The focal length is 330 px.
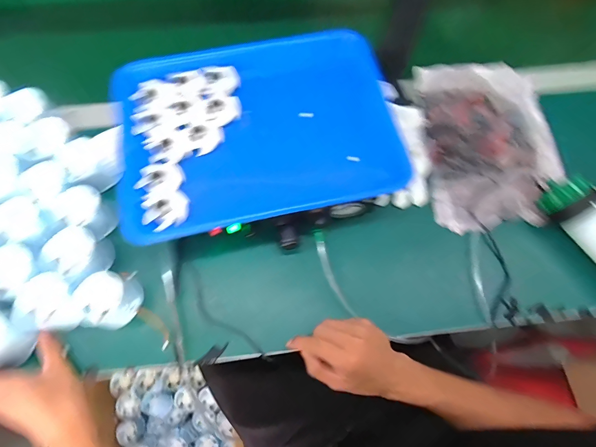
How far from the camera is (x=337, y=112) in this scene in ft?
1.389

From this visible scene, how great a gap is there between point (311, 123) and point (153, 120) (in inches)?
7.84

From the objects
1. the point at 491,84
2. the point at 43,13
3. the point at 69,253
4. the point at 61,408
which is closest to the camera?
the point at 61,408

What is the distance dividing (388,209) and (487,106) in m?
0.246

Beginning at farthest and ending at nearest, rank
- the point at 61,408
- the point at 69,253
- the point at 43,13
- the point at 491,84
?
the point at 43,13
the point at 491,84
the point at 69,253
the point at 61,408

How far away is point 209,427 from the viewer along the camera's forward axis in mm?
770

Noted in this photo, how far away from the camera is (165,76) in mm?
428

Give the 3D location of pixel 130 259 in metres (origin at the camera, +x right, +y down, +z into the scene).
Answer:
(-0.221, 0.048, 0.429)

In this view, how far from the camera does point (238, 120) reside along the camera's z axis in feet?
1.389

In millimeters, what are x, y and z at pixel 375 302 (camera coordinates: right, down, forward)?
(103, 105, 432)

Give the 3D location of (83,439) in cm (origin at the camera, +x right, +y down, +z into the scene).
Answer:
(-22.1, 22.2, 33.5)

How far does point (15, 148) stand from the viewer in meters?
0.424

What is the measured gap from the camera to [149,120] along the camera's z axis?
40.4 cm

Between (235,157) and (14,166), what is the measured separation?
283mm

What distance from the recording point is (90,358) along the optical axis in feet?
1.284

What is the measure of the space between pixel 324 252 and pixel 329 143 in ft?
0.466

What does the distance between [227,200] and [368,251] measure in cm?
20.2

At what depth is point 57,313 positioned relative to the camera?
0.377 metres

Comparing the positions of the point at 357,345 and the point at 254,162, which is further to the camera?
the point at 254,162

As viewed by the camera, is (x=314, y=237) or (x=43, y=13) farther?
(x=43, y=13)

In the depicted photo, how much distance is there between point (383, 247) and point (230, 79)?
12.26 inches

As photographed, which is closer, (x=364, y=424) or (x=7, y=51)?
(x=364, y=424)

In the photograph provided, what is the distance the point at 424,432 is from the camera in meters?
0.438
